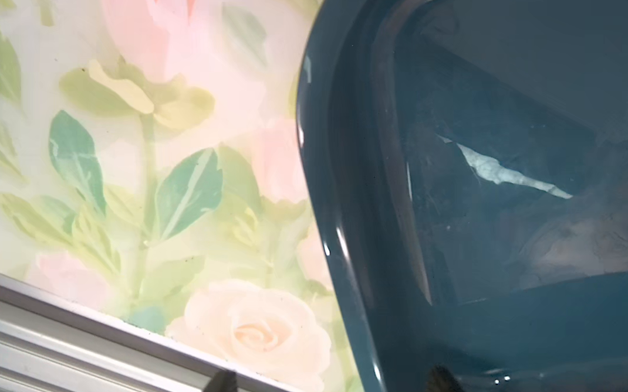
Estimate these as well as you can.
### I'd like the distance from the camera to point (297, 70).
15.8 cm.

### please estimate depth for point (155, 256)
21.1 cm.

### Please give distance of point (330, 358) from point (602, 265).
14.8 cm.

